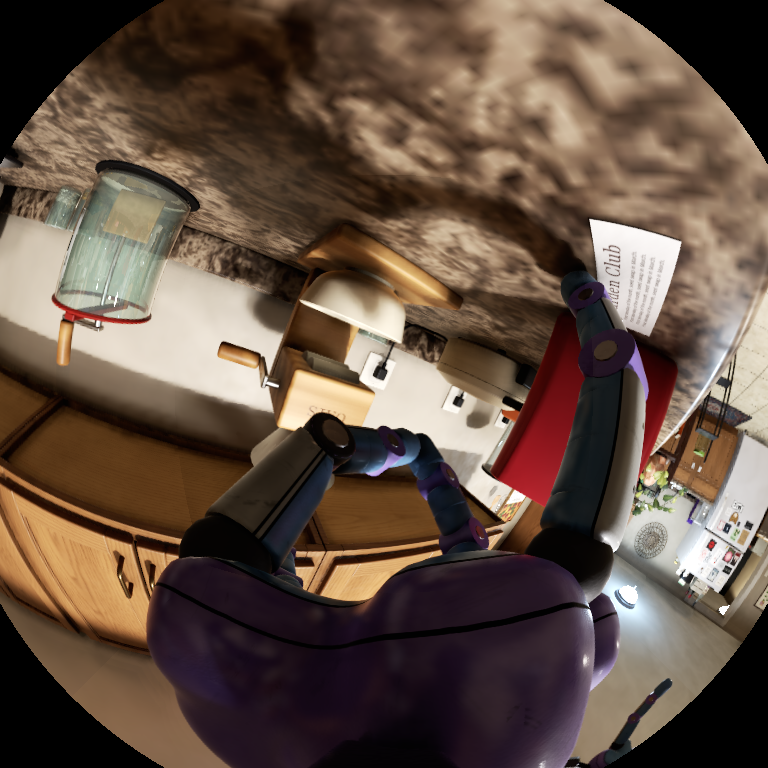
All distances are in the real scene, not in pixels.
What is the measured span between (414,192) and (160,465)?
2.047ft

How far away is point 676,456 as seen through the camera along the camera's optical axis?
2.412 ft

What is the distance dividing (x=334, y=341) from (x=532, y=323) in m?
0.27

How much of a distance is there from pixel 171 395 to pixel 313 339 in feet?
1.31

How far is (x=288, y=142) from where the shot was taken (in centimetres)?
9.2

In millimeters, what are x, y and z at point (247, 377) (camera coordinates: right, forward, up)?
(-308, 547, 15)

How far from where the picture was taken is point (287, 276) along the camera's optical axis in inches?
19.71

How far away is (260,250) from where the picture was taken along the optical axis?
432 millimetres

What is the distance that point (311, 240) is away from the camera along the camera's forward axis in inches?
10.71

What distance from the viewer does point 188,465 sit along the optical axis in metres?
0.46

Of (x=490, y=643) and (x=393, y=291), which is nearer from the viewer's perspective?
(x=490, y=643)

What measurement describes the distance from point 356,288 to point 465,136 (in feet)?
0.62

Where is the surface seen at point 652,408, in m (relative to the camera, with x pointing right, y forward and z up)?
(0.177, 0.112, -0.016)

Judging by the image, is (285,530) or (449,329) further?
(449,329)

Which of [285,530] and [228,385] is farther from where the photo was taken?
[228,385]

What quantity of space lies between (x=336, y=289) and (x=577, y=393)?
0.22 meters

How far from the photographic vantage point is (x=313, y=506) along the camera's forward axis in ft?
0.23

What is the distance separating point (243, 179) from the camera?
0.14m

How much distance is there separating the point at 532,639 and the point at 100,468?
0.62 metres

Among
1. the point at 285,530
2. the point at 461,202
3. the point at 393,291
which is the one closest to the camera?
the point at 285,530

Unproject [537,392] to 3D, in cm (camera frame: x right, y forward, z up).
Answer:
(10.7, 16.5, -0.6)

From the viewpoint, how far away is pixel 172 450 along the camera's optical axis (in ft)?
1.52

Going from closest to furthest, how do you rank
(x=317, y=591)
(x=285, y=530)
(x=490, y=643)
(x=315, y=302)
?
(x=490, y=643) → (x=285, y=530) → (x=315, y=302) → (x=317, y=591)
